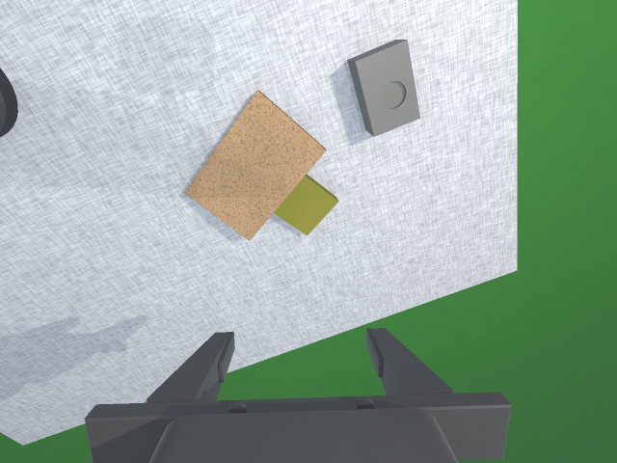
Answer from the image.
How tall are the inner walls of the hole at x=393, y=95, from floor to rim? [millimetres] 4
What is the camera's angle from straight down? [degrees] 31
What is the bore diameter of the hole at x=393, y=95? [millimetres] 25
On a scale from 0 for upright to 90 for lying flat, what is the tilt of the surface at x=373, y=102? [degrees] 90
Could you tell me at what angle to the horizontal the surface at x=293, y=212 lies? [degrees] 0
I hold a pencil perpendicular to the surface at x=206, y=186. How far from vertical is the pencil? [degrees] 12
